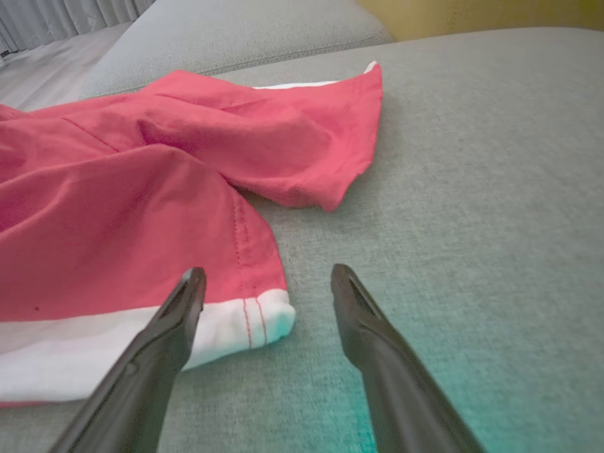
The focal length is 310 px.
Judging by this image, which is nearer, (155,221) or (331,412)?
(331,412)

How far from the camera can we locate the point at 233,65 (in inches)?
19.37

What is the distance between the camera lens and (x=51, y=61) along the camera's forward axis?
221.5cm

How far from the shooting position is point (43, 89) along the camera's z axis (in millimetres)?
1735

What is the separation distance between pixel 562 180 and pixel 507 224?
4.4 centimetres

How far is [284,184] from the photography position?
15.3cm

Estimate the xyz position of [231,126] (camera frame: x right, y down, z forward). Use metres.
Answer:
(-0.036, -0.051, 0.161)

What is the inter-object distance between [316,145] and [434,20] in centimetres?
44.2

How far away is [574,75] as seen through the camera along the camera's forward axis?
0.785 feet

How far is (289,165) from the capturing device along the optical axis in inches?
6.64

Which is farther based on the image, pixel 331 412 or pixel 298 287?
pixel 298 287

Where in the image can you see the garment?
(49, 207)

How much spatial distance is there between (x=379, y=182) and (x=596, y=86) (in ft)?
0.59

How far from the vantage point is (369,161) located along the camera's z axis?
6.22 inches

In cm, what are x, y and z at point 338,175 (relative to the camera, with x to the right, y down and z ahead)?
(1.7, -2.3, 15.1)

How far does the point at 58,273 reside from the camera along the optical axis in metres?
0.12

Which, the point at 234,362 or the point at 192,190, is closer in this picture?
the point at 234,362

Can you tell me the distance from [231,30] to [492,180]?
524mm
